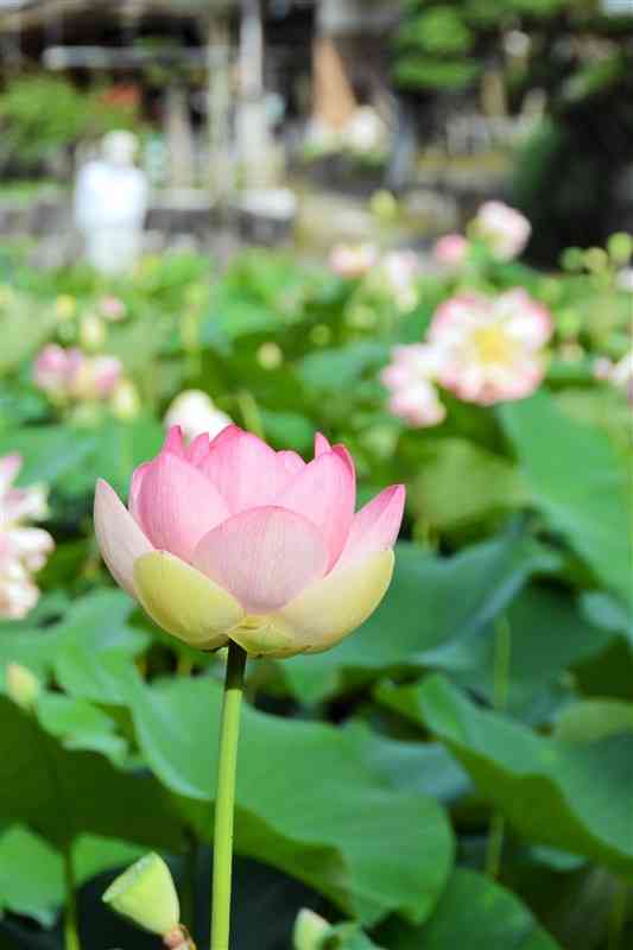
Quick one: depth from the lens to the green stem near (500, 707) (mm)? 2440 mm
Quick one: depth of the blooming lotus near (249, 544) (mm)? 1341 mm
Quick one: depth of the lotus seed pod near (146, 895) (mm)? 1326 mm
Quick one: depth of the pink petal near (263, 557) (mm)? 1340 mm
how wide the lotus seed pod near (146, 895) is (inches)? 1.6 in
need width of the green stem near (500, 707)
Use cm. 0.9 cm
